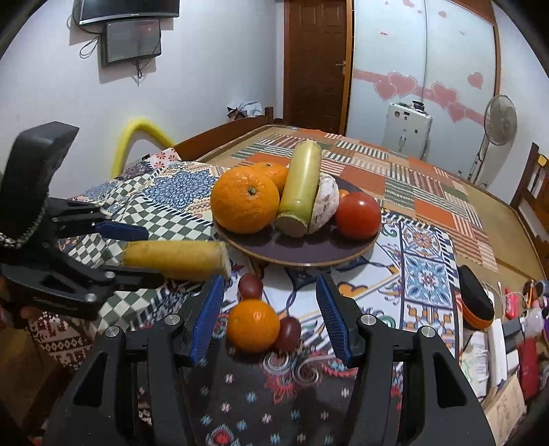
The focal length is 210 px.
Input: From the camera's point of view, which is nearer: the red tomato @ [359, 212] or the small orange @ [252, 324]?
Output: small orange
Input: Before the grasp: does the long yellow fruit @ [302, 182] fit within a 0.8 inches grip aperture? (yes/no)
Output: no
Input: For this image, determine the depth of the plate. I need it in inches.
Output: 8.1
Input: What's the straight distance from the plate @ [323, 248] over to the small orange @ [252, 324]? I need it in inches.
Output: 4.4
